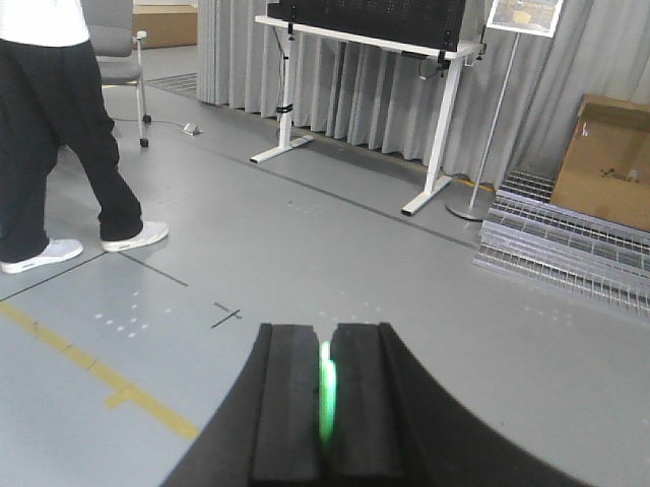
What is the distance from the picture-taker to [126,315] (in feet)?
5.68

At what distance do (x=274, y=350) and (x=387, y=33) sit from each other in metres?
2.54

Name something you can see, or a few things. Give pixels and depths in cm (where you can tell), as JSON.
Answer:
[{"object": "green spoon", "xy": [327, 400], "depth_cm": 10.1}, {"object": "person", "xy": [62, 121]}]

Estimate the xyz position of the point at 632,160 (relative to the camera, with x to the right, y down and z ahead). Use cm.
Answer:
(133.9, -29.1, 220.7)

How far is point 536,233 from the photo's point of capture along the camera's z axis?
2.35 metres

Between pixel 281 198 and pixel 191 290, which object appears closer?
pixel 191 290

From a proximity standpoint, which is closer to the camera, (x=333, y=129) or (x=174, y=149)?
(x=174, y=149)

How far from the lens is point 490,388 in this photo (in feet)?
5.26

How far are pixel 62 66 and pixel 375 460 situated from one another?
5.272 ft

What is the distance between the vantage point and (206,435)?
0.266 ft

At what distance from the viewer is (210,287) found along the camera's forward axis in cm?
191.3

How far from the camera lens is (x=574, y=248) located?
2244mm

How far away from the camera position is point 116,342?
5.277 feet

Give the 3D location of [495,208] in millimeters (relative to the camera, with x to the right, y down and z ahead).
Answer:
(840, -93, 2484)

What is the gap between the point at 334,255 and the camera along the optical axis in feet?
7.27

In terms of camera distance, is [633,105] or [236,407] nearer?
[236,407]

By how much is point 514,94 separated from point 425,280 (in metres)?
1.36

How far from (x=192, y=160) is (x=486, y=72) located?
1.75m
